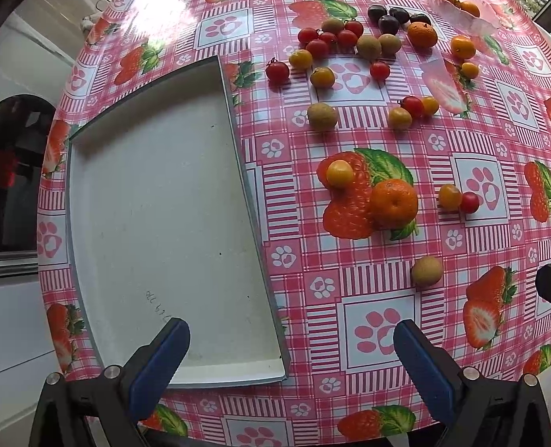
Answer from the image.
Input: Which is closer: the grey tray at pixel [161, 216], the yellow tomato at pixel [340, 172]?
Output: I'd say the yellow tomato.
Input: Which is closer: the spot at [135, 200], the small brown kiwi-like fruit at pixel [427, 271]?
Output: I'd say the small brown kiwi-like fruit at pixel [427, 271].
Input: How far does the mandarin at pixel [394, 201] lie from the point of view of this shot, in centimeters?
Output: It's 16.4 centimeters away.
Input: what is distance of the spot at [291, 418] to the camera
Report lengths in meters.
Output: That's 0.186 meters.
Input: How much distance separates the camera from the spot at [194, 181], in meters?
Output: Estimated at 0.218 meters.
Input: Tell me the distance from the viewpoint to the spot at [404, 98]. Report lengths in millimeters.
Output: It's about 188 millimeters away.
